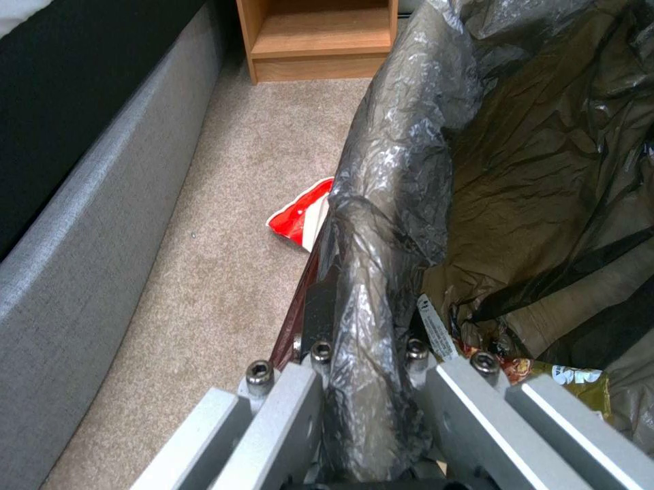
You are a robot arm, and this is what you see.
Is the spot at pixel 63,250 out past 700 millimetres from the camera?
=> no
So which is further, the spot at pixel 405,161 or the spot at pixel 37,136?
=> the spot at pixel 37,136
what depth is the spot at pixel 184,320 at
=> approximately 530 millimetres
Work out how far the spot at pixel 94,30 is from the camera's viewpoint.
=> approximately 453 millimetres
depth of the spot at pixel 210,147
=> approximately 765 millimetres
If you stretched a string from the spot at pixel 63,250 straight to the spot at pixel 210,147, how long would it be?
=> approximately 415 millimetres
